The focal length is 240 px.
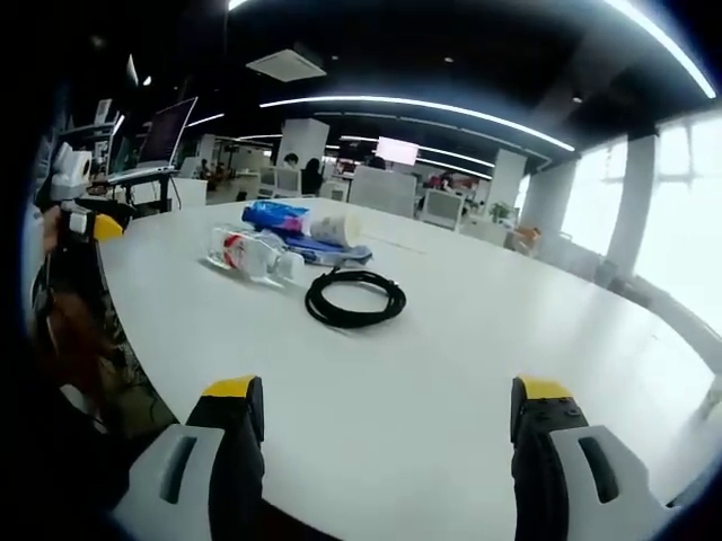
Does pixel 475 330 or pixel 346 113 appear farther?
pixel 346 113

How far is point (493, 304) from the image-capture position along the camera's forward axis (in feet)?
1.26

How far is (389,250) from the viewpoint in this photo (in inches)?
21.48

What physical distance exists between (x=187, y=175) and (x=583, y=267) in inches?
152.60

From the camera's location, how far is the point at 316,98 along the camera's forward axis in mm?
3936

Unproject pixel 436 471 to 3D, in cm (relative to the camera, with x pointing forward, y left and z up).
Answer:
(11.2, -3.5, -12.5)

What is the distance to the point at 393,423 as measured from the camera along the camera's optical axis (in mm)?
147

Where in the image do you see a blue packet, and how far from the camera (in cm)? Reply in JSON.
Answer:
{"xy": [276, 218], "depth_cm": 41.9}

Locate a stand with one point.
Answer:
[164,183]

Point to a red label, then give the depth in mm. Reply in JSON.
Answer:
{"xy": [251, 253], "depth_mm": 269}

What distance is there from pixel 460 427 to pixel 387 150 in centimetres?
387.0

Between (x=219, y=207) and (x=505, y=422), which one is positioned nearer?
(x=505, y=422)

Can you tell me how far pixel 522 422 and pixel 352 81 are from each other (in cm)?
499.4

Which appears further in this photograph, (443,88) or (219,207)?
(443,88)

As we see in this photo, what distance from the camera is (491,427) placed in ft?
0.49

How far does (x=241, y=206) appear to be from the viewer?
0.73 m

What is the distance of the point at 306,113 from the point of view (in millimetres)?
4709

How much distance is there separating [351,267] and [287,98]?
5730 millimetres

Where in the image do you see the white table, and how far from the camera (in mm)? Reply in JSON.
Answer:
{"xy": [451, 372], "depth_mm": 210}

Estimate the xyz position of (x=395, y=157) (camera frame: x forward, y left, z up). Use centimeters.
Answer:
(344.5, -22.2, 187.2)

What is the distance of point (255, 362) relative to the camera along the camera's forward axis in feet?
0.55

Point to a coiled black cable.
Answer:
(354, 299)
